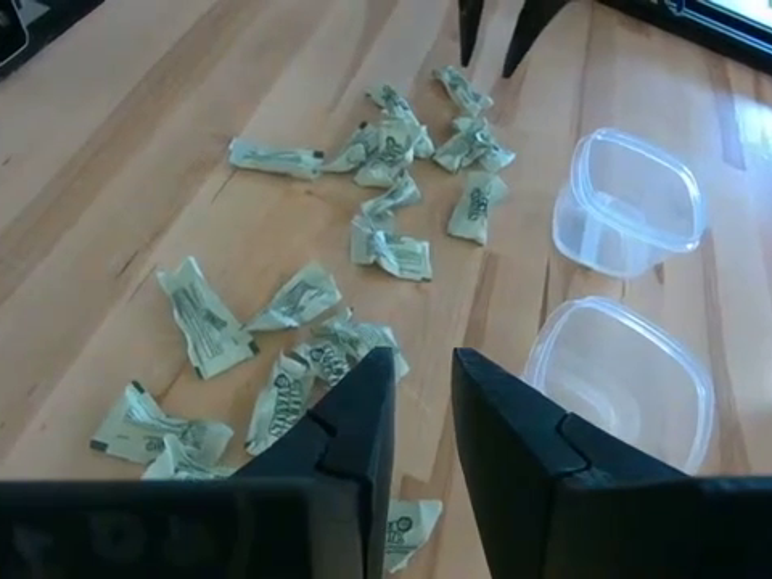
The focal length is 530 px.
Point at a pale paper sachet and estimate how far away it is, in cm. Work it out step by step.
Location: (221, 344)
Edges: (180, 267), (229, 366)
Size in the image = sqrt((229 - 180)**2 + (366 - 267)**2) = 110 px
Physical size ~ 5.8 cm
Distance = focal length * physical size / size in the image = 530 * 5.8 / 110 = 27.9 cm
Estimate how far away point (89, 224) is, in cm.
28.0
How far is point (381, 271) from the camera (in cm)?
31.1
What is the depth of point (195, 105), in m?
0.345
